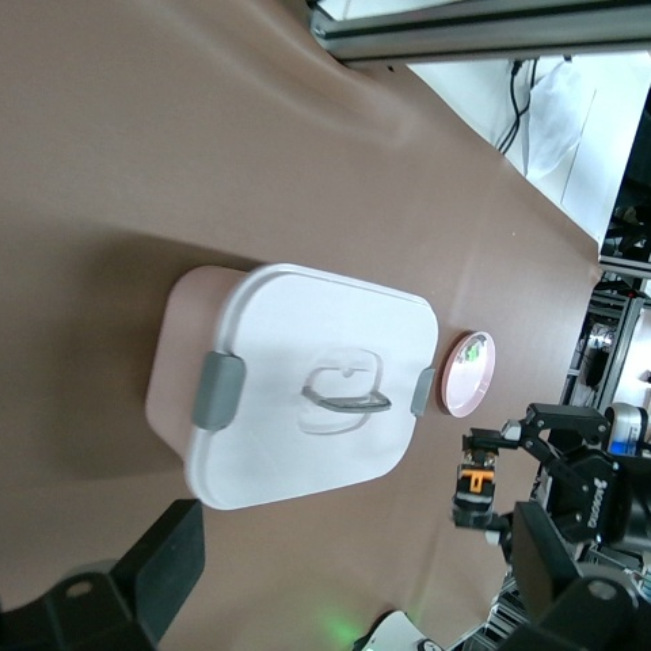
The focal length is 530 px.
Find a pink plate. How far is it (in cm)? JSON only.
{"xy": [469, 366], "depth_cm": 107.4}
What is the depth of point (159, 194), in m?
0.52
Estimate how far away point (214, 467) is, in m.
0.46
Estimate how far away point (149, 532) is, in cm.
12.9
